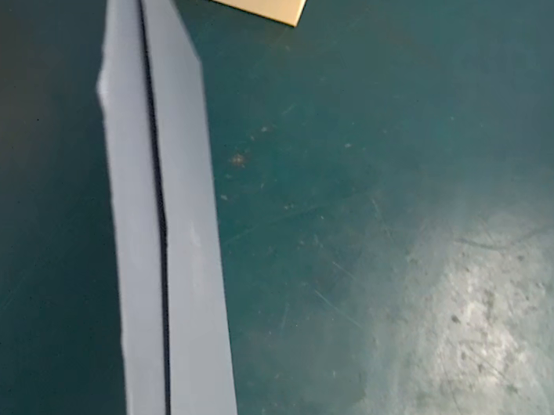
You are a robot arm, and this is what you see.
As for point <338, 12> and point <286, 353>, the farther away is point <338, 12>.
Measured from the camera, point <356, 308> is 23.9 cm away.
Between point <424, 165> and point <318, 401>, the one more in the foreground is point <318, 401>.
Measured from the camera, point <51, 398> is 20.2 cm away.
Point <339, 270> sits 24.1 cm from the camera.
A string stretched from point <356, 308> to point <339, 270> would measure 1.6 cm.
